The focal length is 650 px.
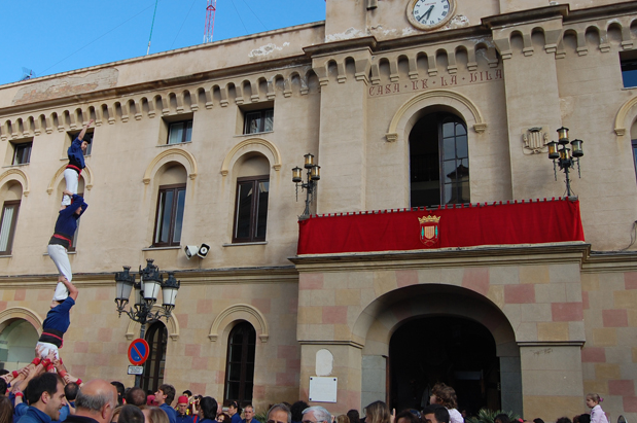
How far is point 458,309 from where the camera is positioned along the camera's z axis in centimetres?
1647

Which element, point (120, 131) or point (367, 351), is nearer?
point (367, 351)

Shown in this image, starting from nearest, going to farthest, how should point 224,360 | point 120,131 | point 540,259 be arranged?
1. point 540,259
2. point 224,360
3. point 120,131

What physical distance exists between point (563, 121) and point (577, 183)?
1.78 metres

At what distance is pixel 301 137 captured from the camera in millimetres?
19520

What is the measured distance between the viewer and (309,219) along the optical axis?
16726mm

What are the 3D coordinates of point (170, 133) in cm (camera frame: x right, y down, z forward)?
(-508, -268, 2203)

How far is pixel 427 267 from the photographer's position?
51.4ft

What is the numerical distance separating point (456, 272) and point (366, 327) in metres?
2.79

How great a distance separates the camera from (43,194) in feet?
73.2

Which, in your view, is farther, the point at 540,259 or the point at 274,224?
the point at 274,224

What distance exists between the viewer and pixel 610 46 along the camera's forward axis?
17.2 meters

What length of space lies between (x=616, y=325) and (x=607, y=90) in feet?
19.5

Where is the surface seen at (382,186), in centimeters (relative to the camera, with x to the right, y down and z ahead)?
(175, -68, 1804)

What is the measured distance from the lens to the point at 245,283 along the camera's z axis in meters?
18.7

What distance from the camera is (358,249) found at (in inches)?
637

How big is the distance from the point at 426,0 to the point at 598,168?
6.82 metres

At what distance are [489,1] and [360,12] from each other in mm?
3693

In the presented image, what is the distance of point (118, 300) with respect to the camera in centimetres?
1464

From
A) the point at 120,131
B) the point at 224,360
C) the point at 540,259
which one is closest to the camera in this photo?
the point at 540,259

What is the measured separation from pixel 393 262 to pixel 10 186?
50.5ft

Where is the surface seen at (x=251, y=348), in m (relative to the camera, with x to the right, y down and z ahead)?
(-1.92, 3.90, 18.64)

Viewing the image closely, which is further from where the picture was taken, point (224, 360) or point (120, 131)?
point (120, 131)
